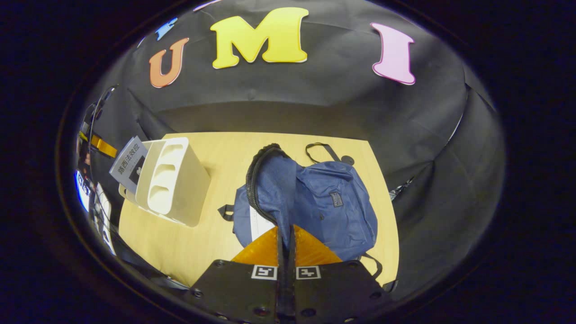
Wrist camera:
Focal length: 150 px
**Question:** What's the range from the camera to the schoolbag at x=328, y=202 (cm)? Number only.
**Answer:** 39.0

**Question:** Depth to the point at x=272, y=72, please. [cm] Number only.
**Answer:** 41.5

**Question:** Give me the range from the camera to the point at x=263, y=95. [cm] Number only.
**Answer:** 50.5

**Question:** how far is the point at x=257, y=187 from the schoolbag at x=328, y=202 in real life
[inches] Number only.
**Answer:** 11.4

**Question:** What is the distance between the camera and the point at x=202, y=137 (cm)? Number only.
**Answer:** 68.2

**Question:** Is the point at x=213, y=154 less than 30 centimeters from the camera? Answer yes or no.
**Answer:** no

